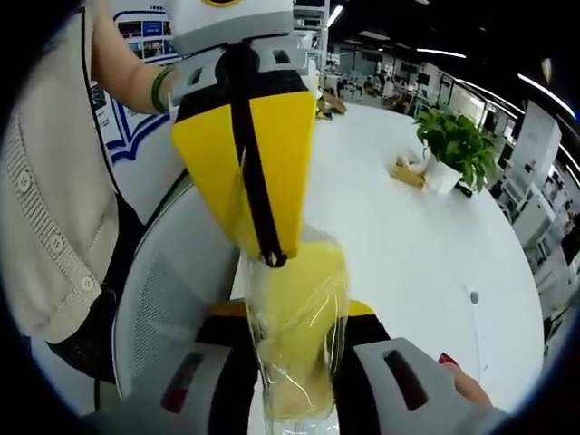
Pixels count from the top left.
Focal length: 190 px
**Question:** What's the depth of the white table at pixel (407,245) in this frame?
**Answer:** 0.42 m

**Question:** I'm trying to figure out how much farther back the spot at pixel (385,72) is than the spot at pixel (161,181). Any idea?
**Answer:** 2.47 m

**Question:** Distance to the spot at pixel (148,203) exceeds distance to the spot at pixel (373,207) by how much?
**Answer:** 0.76 m

